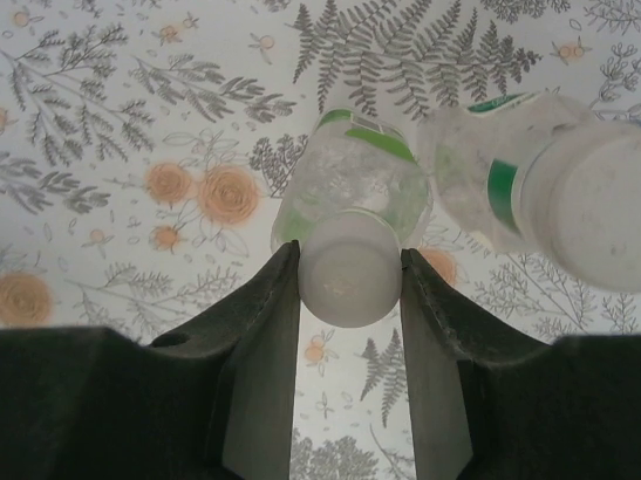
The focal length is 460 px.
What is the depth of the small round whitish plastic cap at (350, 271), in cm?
14.3
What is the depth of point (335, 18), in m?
0.293
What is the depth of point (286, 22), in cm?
29.4
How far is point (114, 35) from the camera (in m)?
0.297
